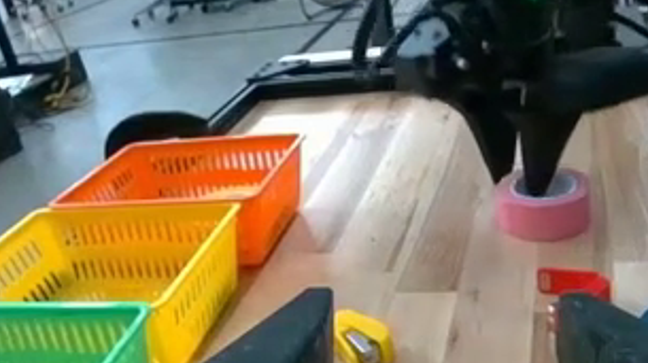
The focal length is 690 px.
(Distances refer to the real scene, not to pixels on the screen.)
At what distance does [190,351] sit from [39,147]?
144.02 inches

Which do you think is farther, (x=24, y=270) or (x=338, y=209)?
(x=338, y=209)

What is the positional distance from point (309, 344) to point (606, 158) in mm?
487

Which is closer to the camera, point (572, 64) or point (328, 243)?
point (572, 64)

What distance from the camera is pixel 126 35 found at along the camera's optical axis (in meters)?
5.577

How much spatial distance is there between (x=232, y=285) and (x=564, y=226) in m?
0.213

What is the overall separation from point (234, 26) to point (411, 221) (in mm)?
5149

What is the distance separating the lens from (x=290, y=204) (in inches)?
20.33

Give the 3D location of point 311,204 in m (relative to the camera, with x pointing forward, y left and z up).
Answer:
(0.542, 0.009, -0.019)

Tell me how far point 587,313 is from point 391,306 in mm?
312

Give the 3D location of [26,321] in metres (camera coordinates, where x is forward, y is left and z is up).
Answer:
(0.359, 0.150, -0.071)

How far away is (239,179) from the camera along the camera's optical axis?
0.548 m

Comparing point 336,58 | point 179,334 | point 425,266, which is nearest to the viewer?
point 179,334

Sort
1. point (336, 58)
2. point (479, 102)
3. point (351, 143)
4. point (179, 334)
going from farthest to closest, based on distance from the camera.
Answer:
point (336, 58) → point (351, 143) → point (479, 102) → point (179, 334)

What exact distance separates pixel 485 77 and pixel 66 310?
264 mm

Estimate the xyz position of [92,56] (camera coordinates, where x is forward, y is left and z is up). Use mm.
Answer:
(5281, 1691, 918)

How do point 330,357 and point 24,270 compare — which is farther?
point 24,270

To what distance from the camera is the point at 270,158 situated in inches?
21.12

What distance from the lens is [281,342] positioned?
0.084m

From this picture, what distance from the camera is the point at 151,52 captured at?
5235 millimetres

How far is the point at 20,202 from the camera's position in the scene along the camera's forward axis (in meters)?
3.065

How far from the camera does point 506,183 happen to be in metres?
0.469

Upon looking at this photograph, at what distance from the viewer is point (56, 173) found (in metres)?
3.324
